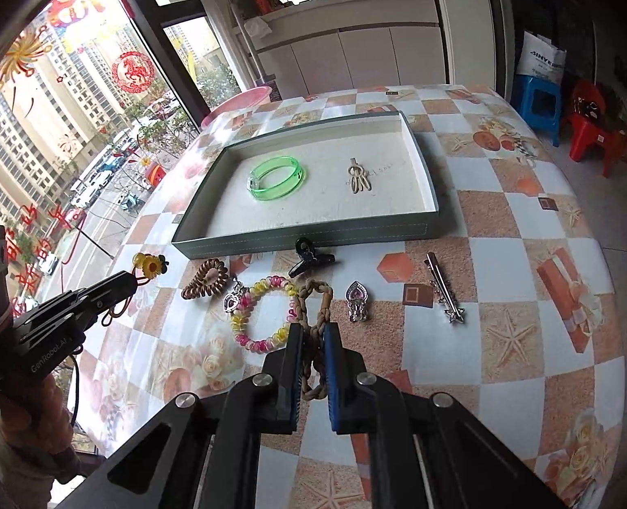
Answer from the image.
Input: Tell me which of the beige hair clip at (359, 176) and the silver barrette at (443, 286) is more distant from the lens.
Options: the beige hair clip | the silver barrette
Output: the beige hair clip
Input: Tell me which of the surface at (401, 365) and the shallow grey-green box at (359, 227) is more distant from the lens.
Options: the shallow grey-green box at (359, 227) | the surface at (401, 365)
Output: the shallow grey-green box at (359, 227)
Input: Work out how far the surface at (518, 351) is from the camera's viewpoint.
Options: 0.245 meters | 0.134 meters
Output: 0.134 meters
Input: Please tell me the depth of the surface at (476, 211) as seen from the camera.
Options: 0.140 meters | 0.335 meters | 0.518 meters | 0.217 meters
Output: 0.217 meters
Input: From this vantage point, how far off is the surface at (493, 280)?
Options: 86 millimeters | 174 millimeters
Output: 174 millimeters
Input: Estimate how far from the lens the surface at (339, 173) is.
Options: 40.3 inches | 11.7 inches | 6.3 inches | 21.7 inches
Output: 11.7 inches
